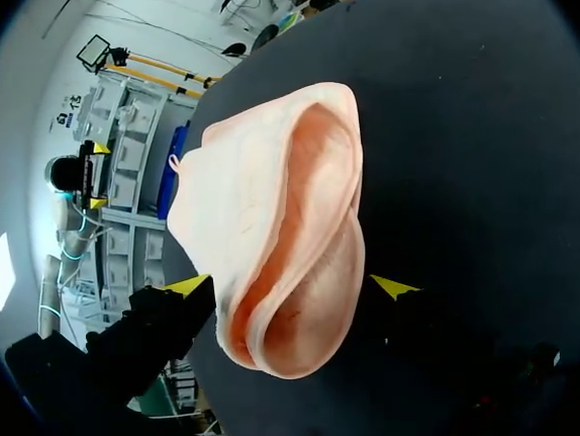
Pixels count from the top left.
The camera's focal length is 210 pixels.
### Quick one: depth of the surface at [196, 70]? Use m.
Roughly 1.68 m from the viewpoint.

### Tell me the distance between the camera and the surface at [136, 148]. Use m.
Looks like 1.43 m.

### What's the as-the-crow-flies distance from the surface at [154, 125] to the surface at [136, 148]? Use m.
Looks like 0.25 m.

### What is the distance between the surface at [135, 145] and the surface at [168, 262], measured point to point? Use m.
1.46 m

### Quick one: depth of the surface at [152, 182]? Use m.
Roughly 1.93 m.

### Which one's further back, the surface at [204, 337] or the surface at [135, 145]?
The surface at [135, 145] is more distant.

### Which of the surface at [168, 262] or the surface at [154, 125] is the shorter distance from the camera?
The surface at [168, 262] is closer.

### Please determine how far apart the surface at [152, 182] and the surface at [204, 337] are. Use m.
Around 2.18 m, point to point.

